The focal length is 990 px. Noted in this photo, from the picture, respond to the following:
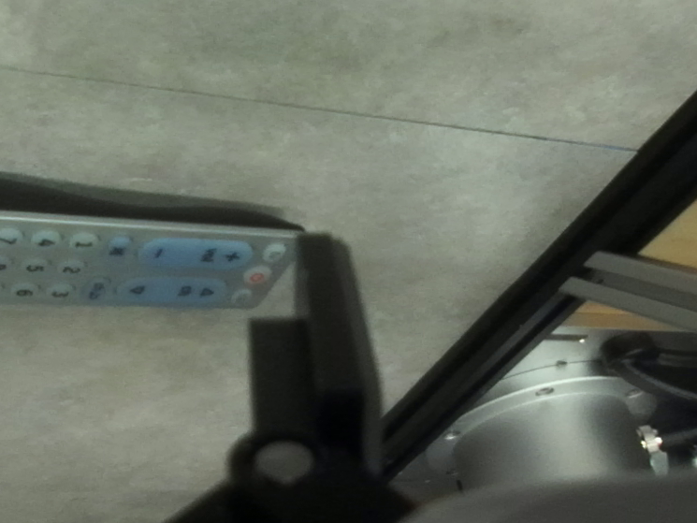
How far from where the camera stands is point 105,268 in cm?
32.9

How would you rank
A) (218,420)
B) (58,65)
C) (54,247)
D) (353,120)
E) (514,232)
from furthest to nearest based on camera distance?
(218,420) > (514,232) > (353,120) > (54,247) > (58,65)

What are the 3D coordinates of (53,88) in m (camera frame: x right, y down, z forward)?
(-0.086, -0.051, 0.289)

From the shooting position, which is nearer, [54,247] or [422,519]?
[422,519]

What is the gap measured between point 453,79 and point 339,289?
20.3 cm

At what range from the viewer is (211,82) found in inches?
11.87

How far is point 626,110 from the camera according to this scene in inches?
14.11

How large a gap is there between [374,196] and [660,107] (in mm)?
103

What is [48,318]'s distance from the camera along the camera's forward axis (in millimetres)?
390

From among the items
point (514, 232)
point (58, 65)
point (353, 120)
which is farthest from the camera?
point (514, 232)

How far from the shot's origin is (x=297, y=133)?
33.0 centimetres

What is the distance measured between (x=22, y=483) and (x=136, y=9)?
32.5cm

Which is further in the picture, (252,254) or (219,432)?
(219,432)

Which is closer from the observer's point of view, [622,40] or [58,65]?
[58,65]

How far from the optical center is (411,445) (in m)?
0.543

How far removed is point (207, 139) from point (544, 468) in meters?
0.270

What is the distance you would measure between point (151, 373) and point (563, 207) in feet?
0.626

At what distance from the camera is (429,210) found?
383mm

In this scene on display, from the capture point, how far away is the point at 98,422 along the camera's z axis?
1.561 ft

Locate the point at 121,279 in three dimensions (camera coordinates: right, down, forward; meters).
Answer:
(-0.077, 0.006, 0.336)

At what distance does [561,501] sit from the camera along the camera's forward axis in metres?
0.085

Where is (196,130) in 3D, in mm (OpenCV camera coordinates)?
(-48, -42, 318)
